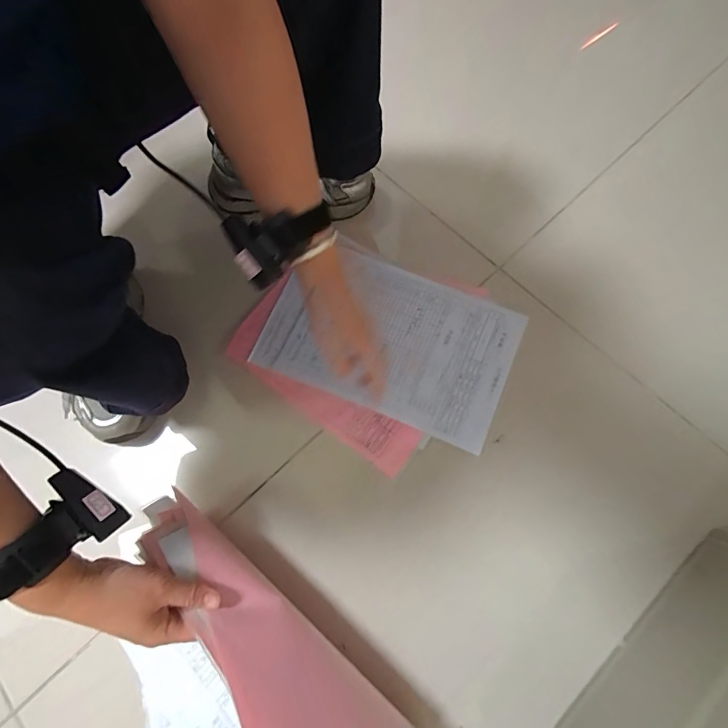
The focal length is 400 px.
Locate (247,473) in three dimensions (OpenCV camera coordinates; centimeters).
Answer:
(-15.0, 14.0, 51.4)

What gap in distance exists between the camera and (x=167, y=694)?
1.424 ft

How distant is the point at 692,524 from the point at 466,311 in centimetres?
37.6

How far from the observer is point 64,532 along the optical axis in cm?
33.0

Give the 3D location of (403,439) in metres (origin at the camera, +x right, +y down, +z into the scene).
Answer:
(0.051, 0.097, 0.518)

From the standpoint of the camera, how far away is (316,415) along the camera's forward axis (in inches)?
21.19

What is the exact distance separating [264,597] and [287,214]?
366 millimetres

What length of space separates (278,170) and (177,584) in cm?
36.9

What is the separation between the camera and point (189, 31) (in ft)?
0.877

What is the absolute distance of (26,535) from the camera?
1.006 ft

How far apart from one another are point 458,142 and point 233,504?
1.953 metres

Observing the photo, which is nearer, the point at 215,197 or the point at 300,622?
the point at 300,622

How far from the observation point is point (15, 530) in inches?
12.00

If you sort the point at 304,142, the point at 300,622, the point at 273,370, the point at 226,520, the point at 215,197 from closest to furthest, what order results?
the point at 304,142 → the point at 300,622 → the point at 226,520 → the point at 273,370 → the point at 215,197

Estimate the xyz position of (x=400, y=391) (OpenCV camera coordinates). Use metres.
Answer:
(0.049, 0.037, 0.537)

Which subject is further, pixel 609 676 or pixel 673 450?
pixel 673 450

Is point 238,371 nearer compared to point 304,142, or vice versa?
point 304,142

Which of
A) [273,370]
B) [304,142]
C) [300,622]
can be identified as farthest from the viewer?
[273,370]

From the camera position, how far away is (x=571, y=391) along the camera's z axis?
22.43 inches

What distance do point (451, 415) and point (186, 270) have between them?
439 mm

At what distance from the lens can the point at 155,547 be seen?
0.392 metres

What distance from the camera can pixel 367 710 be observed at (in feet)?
1.186

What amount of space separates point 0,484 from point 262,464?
258 millimetres
